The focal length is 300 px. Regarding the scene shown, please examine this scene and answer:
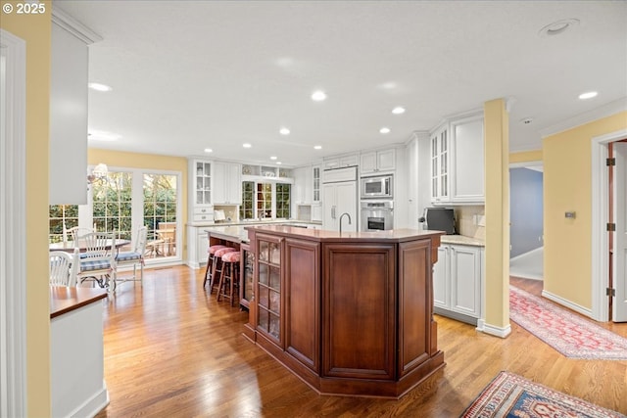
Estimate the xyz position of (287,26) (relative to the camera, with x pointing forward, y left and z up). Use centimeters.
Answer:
(181, 16, 111)

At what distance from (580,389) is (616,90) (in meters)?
2.75

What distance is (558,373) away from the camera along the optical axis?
2369mm

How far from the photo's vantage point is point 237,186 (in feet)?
23.7

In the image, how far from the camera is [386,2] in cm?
159

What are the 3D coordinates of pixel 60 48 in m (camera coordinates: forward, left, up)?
(1.73, 1.48, 0.94)

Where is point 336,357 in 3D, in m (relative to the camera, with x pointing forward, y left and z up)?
(2.13, -0.16, -1.07)

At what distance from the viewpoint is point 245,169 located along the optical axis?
7.51 metres

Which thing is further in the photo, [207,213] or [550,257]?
[207,213]

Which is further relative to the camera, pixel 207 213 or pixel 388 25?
pixel 207 213

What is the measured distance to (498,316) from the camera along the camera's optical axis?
120 inches

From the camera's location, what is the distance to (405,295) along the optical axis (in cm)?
213

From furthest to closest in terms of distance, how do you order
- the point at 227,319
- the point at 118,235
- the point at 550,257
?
the point at 118,235, the point at 550,257, the point at 227,319

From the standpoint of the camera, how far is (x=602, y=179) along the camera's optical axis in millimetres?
3475

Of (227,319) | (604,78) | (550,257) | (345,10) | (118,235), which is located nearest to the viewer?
(345,10)

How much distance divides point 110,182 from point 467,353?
6462 mm

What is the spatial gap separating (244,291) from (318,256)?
6.63ft

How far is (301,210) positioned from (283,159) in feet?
6.24

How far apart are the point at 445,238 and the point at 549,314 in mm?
1593

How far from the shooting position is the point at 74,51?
5.95 ft

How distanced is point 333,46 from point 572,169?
3.78 m

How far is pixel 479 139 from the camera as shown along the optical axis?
3.28m
